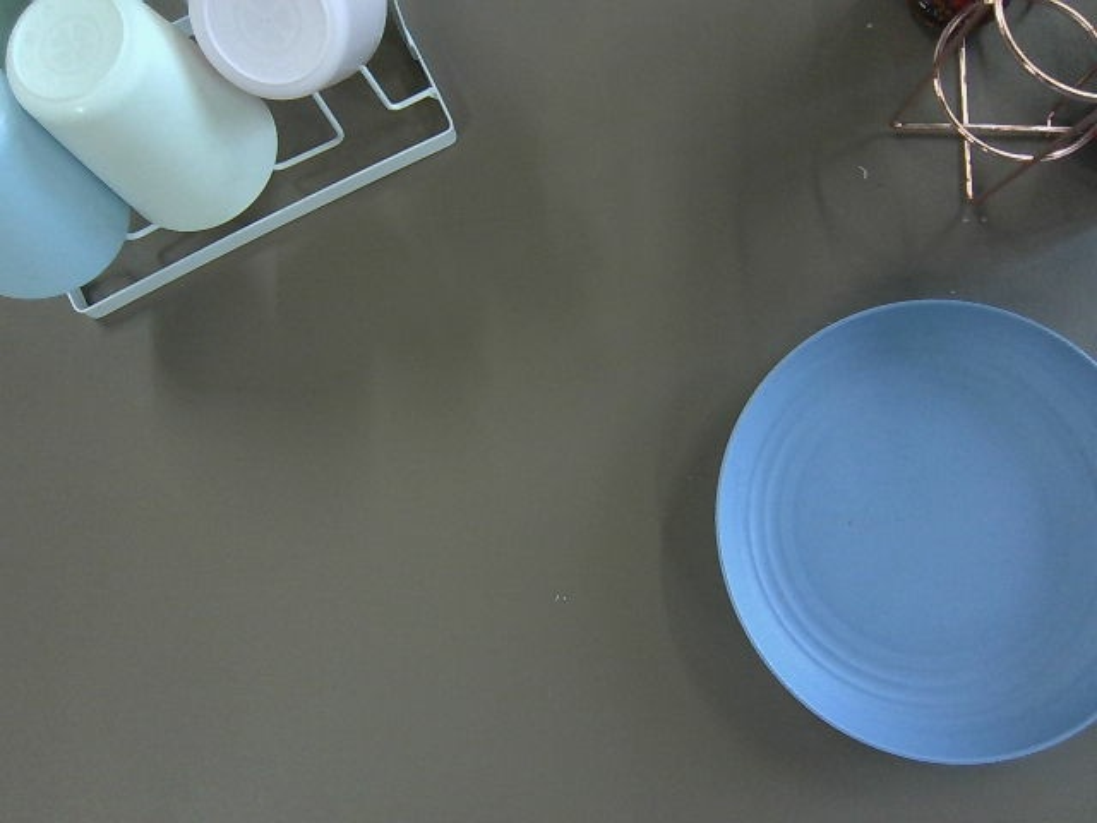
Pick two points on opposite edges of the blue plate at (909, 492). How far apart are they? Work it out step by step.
True size ≈ 22.4 cm
Edge pixels: (906, 302), (906, 755)
Size in pixels = 755 − 302 = 453 px
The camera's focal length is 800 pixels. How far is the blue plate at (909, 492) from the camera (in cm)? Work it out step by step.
Depth = focal length × true size / size in pixels = 800 × 22.4 / 453 = 39.6 cm
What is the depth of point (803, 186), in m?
0.440
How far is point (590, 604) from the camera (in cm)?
41.8
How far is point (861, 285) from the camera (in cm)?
43.3
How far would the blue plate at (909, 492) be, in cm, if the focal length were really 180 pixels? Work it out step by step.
Depth = focal length × true size / size in pixels = 180 × 22.4 / 453 = 8.9 cm
